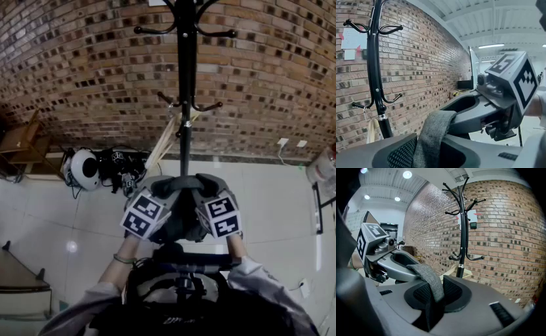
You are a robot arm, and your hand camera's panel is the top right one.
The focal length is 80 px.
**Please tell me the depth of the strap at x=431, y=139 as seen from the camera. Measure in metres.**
0.082 metres

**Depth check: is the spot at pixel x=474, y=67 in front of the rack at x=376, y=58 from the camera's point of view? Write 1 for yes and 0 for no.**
0

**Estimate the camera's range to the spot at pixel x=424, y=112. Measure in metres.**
1.065 metres

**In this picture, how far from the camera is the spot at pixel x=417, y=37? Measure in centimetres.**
103.3 centimetres

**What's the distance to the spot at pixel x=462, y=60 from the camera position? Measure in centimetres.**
297.8 centimetres

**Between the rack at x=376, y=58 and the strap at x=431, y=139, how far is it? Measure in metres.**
0.354 metres

